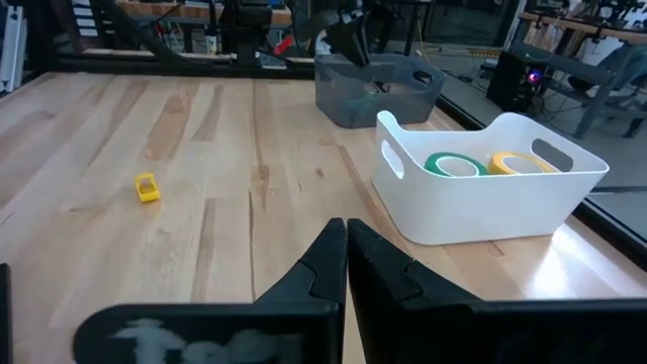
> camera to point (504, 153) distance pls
364mm
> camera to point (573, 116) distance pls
3138mm
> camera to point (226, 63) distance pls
691mm
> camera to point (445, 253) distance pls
302mm
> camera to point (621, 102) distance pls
2961mm
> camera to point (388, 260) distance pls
75mm
